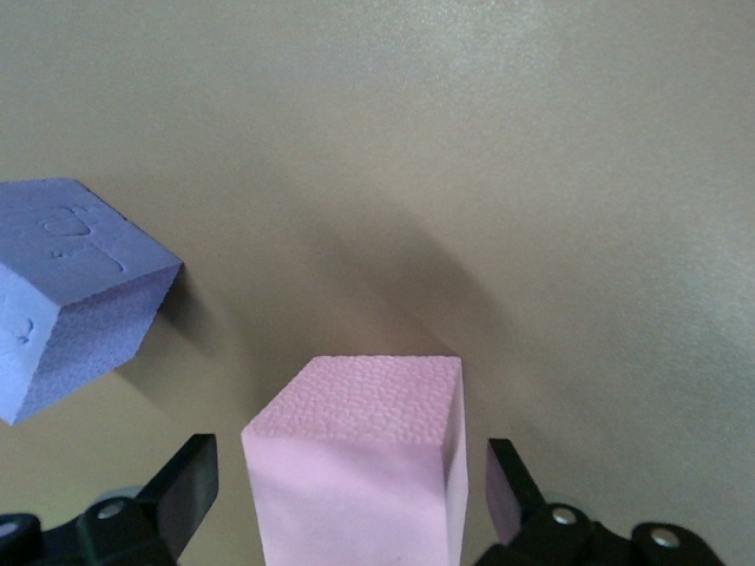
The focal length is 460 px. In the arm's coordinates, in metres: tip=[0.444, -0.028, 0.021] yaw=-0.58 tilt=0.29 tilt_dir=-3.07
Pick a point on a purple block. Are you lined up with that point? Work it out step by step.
Purple block: pixel (71, 295)
Going straight down, the gripper lands at: (352, 460)
Error right in the image ≈ -0.079 m
Error up in the image ≈ 0.066 m
Image right, in the arm's axes = (cos(yaw), sin(yaw)) = (cos(-0.58), sin(-0.58)) = (0.836, -0.548)
Image up, in the arm's axes = (-sin(yaw), cos(yaw)) = (0.548, 0.836)
Move = error right · image right + error up · image up = -0.079 · (0.836, -0.548) + 0.066 · (0.548, 0.836) = (-0.030, 0.098) m
Target = tip + move = (0.444, -0.028) + (-0.030, 0.098) = (0.414, 0.070) m
Length of the move = √((-0.030)² + 0.098²) = 0.102 m
Lined up (within 0.02 m)? 0.102 ≥ 0.02, so no
